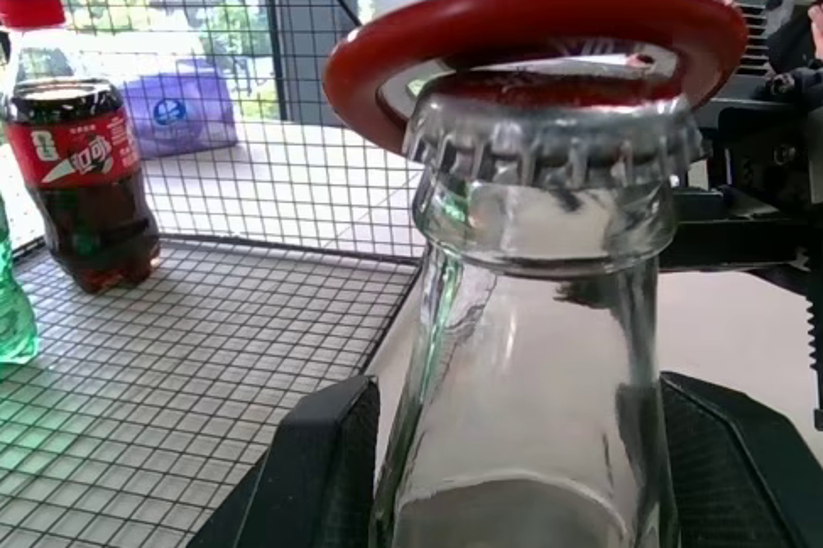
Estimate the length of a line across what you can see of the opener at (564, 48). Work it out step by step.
True size ~ 4.3 cm
Opposite edges: (324, 84), (743, 22)
Size in the image = sqrt((743 - 324)**2 + (84 - 22)**2) = 424 px
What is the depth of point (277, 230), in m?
0.451
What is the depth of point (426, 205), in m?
0.080
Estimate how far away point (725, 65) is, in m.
0.072
